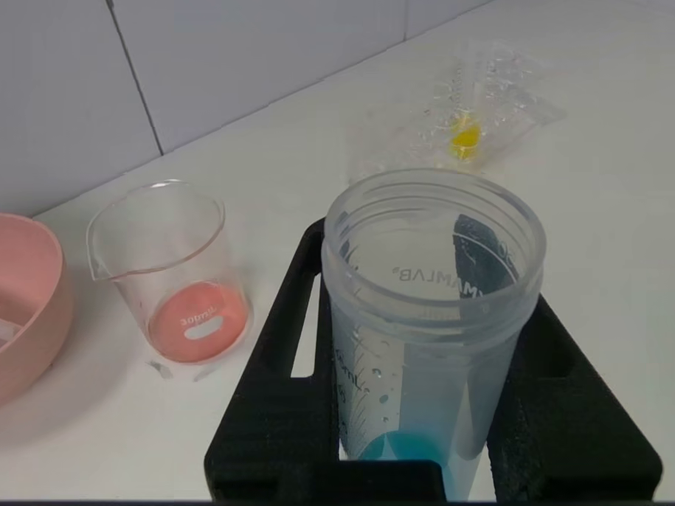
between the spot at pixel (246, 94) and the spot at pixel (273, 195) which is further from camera spot at pixel (246, 94)
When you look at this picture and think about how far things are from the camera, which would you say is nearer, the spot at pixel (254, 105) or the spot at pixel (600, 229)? spot at pixel (600, 229)
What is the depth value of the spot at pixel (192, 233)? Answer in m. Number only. 0.334
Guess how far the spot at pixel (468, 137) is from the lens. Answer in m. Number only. 0.452
